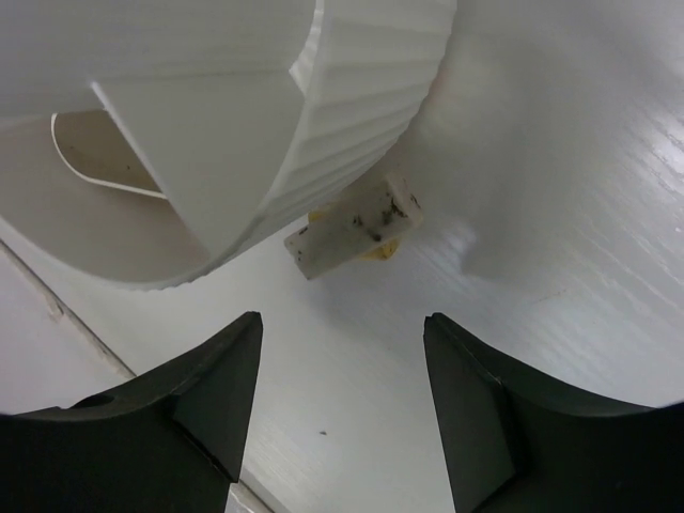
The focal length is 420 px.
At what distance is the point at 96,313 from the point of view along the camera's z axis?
0.31 metres

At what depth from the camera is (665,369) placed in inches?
5.78

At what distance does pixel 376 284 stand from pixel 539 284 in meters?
0.07

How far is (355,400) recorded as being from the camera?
0.22m

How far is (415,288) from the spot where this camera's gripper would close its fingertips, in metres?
0.04

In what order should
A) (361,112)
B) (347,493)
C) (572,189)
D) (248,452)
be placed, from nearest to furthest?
(361,112)
(572,189)
(347,493)
(248,452)

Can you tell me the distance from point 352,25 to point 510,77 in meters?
0.08

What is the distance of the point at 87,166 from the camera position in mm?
135

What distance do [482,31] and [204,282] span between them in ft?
0.61

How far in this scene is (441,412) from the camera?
124 millimetres

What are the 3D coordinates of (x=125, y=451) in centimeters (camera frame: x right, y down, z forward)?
(-3.1, 2.6, 5.7)

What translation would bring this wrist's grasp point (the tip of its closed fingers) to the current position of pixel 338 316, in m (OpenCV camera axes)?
(-0.003, 0.005, 0.057)

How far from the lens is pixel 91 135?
137mm

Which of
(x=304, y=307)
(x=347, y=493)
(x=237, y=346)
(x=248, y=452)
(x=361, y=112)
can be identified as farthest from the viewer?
(x=248, y=452)

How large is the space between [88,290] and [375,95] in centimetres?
29.5

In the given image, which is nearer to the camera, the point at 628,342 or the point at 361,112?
the point at 361,112

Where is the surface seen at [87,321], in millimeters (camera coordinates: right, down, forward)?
(-204, 46, 324)

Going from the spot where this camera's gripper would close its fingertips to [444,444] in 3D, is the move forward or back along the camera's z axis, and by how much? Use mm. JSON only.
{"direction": "back", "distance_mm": 27}

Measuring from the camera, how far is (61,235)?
11.9 centimetres

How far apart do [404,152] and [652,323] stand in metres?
0.10

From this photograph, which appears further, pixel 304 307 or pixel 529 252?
pixel 304 307

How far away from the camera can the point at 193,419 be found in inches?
3.26

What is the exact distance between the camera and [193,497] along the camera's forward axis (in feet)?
0.27

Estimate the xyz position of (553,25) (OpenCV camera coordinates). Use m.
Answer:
(0.060, -0.070, 0.122)

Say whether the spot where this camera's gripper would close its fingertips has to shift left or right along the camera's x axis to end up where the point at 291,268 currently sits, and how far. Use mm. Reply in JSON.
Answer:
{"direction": "left", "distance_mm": 26}

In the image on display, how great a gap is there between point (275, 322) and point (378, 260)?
7.7 centimetres
